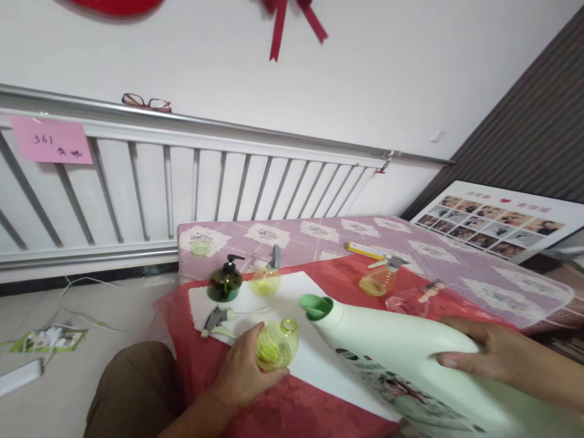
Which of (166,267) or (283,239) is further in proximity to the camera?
(166,267)

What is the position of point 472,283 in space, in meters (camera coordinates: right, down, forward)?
(0.685, 0.336, 0.916)

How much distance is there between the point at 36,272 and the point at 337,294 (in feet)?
4.05

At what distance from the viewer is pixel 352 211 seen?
139.7 cm

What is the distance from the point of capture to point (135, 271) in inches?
35.07

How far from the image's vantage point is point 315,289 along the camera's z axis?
1.952 ft

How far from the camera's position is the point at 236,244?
2.393 ft

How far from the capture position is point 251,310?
458mm

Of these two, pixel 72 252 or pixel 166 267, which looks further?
pixel 166 267

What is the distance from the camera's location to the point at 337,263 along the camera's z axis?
78.3cm

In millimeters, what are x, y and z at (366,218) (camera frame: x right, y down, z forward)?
(472, -1, 1391)

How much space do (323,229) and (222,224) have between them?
53.2 centimetres

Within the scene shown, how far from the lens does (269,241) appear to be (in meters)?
0.81

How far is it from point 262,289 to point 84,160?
0.71 metres

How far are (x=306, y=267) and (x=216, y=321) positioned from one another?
1.272ft

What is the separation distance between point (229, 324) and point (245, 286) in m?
0.14

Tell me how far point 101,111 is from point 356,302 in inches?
40.93

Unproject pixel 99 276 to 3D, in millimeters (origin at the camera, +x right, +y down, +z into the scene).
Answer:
(-979, 391, 794)

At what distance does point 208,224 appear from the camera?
81.8 cm

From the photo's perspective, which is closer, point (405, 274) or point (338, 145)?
point (405, 274)

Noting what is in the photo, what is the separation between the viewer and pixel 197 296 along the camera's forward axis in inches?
17.76
